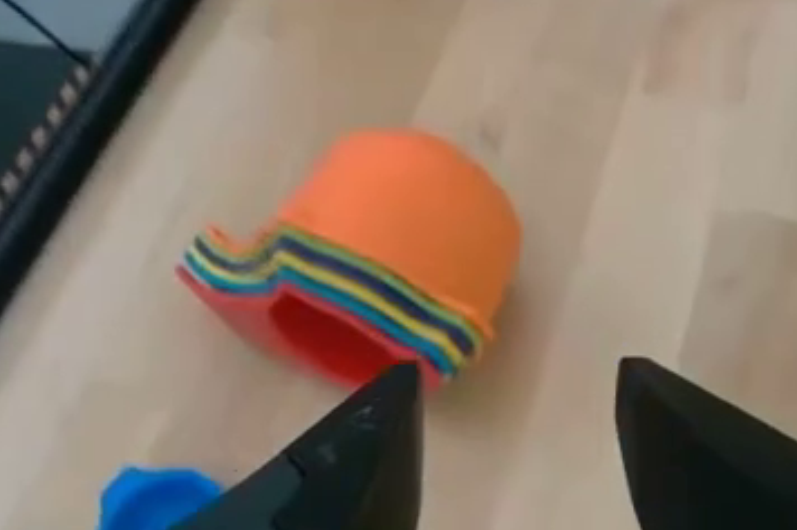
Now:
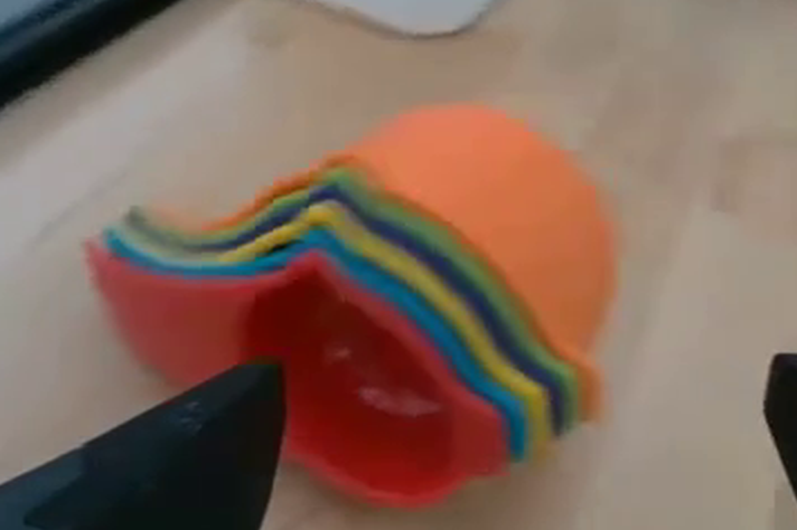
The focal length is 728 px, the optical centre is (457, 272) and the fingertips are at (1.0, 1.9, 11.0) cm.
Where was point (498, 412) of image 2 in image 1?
[423, 356]
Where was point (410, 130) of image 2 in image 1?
[340, 170]
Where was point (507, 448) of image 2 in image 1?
[436, 372]
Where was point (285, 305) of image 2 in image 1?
[293, 303]
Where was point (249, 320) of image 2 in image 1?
[276, 318]
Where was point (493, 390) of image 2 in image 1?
[417, 343]
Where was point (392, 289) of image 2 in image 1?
[339, 297]
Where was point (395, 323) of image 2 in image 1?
[347, 317]
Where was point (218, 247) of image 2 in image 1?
[246, 267]
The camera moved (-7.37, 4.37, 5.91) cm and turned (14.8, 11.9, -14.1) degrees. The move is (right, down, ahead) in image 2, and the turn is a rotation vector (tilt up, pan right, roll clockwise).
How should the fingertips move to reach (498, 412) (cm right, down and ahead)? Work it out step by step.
Same point in image 1: (423, 356)
Lens distortion: small
Without the rotation = (423, 356) rotated by (-14.8, -11.9, 14.1) degrees = (214, 530)
Parallax in x = 214 - 498 = -284 px
Pixels from centre = 214 - 457 = -243 px
Depth = (focal length * move right - pixels from centre * move ahead) / parallax = (728 * (-7.37) - (-243) * 5.91) / (-284) = (-5365.36 - (-1436.13)) / (-284) = -3929.23 / (-284) = 13.8 cm
Right of the camera = (x - centre x) * depth / focal length = (498 - 457) * 13.8 / 728 = 0.8 cm
Down from the camera = (y - centre y) * depth / focal length = (412 - 272) * 13.8 / 728 = 2.7 cm
From the fingertips = (right, down, depth) - fingertips = (0.8, 2.7, 13.8) - (1.0, 1.9, 11.0) = (-0.2, 0.8, 2.8) cm
If I closed now, would that point be between the fingertips? no
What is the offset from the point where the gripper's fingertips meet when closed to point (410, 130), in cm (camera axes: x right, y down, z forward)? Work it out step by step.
Same point in image 1: (340, 170)
Lens distortion: small
Without the rotation = (340, 170) rotated by (-14.8, -11.9, 14.1) degrees = (186, 311)
Parallax in x = 186 - 410 = -224 px
Pixels from centre = 186 - 457 = -271 px
Depth = (focal length * move right - pixels from centre * move ahead) / parallax = (728 * (-7.37) - (-271) * 5.91) / (-224) = (-5365.36 - (-1601.61)) / (-224) = -3763.75 / (-224) = 16.8 cm
Right of the camera = (x - centre x) * depth / focal length = (410 - 457) * 16.8 / 728 = -1.1 cm
Down from the camera = (y - centre y) * depth / focal length = (130 - 272) * 16.8 / 728 = -3.3 cm
From the fingertips = (right, down, depth) - fingertips = (-1.1, -3.3, 16.8) - (1.0, 1.9, 11.0) = (-2.1, -5.2, 5.8) cm
If I closed now, would that point be between the fingertips? no
